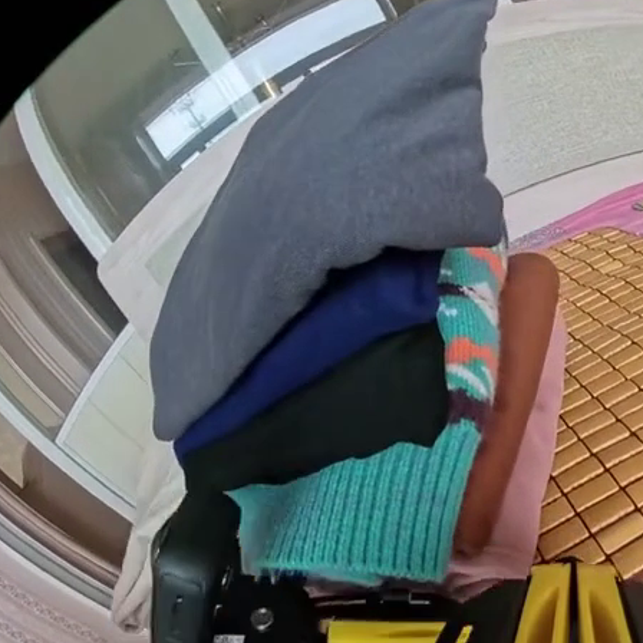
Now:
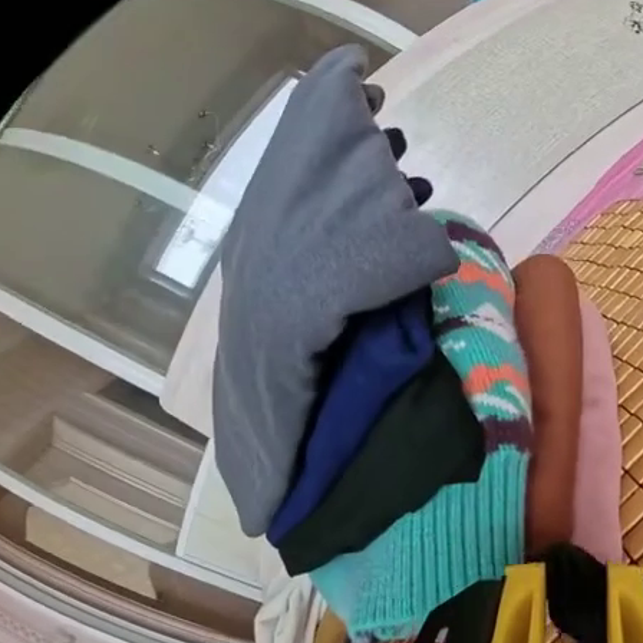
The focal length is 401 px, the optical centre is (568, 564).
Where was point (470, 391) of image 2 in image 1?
[448, 358]
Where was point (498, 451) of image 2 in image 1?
[459, 424]
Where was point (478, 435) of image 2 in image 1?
[445, 403]
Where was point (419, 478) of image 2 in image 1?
[377, 428]
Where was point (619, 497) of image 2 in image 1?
[543, 499]
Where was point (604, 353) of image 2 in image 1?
[560, 363]
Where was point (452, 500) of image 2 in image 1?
[402, 458]
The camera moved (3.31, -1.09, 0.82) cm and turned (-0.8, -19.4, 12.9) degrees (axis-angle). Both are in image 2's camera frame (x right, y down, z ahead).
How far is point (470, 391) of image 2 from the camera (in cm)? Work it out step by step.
Match in image 1: (448, 358)
Lens distortion: too large to triangulate
Depth by eye ≈ 20.5 cm
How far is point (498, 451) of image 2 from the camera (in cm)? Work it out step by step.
Match in image 1: (459, 424)
Lens distortion: too large to triangulate
Depth by eye ≈ 20.4 cm
